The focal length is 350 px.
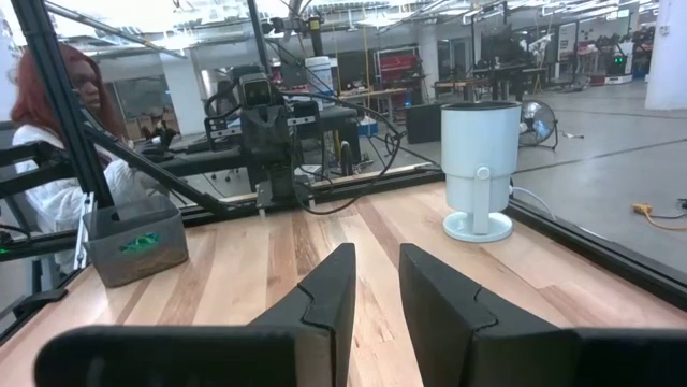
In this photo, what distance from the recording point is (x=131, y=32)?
12.707 ft

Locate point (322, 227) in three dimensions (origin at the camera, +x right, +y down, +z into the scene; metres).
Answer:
(-0.042, 0.059, 0.643)

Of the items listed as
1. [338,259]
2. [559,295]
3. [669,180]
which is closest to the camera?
[338,259]

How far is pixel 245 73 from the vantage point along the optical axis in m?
0.621

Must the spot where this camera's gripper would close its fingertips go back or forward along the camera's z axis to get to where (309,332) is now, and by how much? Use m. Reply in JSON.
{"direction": "back", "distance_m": 0.071}

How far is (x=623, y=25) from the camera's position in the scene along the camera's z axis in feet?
13.708

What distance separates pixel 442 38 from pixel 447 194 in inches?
166.37

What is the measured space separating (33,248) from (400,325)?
0.758 m

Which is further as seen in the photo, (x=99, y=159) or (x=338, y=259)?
(x=99, y=159)

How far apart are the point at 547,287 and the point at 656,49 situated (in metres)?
5.547

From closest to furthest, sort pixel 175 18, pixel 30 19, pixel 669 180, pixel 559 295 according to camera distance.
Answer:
pixel 559 295 < pixel 30 19 < pixel 669 180 < pixel 175 18

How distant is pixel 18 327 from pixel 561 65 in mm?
5255

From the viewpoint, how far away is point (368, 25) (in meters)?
4.114

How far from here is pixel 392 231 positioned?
22.99 inches

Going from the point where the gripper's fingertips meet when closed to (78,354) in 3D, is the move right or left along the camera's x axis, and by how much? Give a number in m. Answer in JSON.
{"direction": "left", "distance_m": 0.038}

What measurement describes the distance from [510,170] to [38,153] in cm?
84.3

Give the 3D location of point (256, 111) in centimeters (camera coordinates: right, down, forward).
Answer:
(-14.6, -13.7, 56.4)

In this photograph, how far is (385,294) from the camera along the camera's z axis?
1.380 feet

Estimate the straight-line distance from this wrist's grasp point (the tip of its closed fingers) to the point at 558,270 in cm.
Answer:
40.1

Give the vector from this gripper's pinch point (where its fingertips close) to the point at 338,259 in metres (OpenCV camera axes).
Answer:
(-0.012, -0.002, -0.018)

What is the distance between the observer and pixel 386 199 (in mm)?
738

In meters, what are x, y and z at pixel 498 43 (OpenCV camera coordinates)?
(1.844, -1.828, 4.154)

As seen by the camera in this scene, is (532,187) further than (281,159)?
Yes

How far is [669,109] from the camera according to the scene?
13.722ft

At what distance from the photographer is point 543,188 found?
3.146 metres

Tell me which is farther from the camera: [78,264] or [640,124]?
[640,124]

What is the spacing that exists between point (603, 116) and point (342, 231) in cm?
503.4
